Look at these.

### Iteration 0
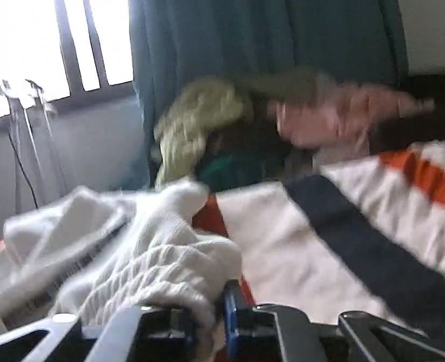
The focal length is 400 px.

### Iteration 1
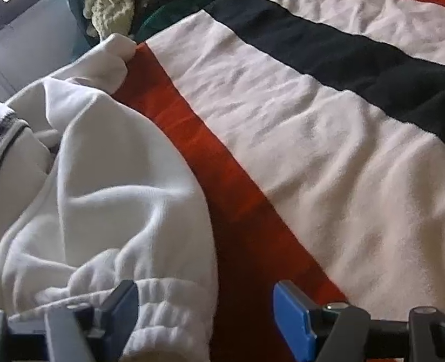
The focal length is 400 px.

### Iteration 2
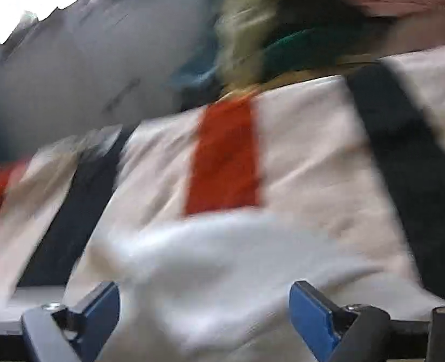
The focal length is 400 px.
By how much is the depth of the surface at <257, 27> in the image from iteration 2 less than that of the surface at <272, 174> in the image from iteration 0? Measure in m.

0.19 meters.

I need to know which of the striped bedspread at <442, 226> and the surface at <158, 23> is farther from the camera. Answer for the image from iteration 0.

The surface at <158, 23>.

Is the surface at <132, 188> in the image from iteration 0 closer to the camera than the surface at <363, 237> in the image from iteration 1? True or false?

False.

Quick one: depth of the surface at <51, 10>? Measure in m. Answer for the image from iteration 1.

About 1.53 meters.

